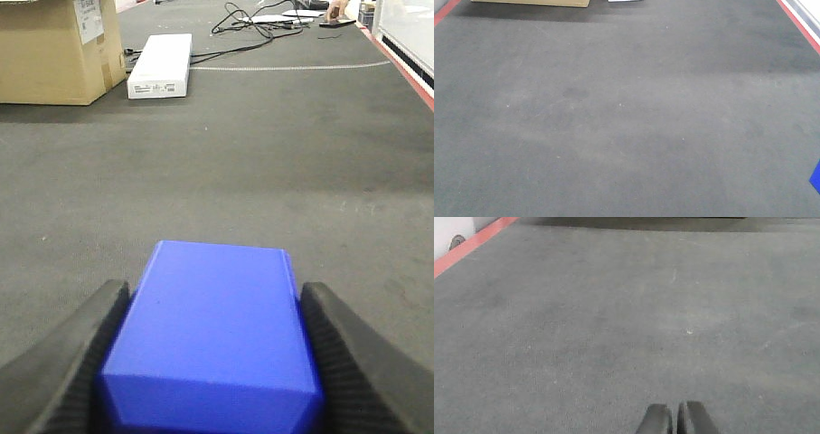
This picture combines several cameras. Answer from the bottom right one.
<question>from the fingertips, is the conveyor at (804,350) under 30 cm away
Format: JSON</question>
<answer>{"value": false}</answer>
